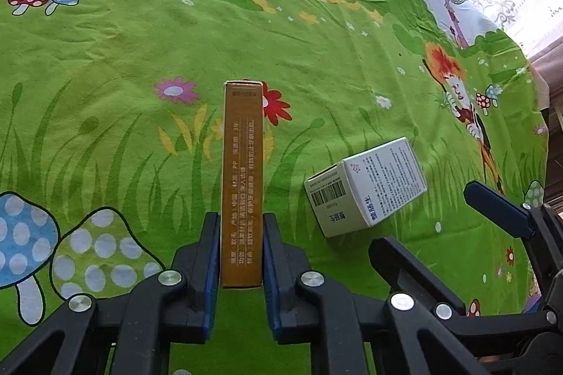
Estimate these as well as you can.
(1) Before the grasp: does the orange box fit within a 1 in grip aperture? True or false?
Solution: true
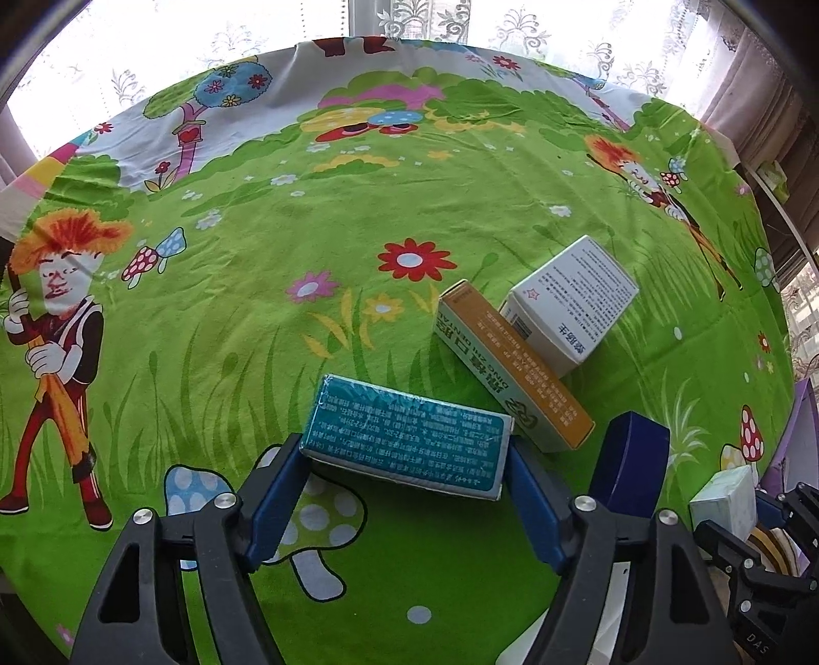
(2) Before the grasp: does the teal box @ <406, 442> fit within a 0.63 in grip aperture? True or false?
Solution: false
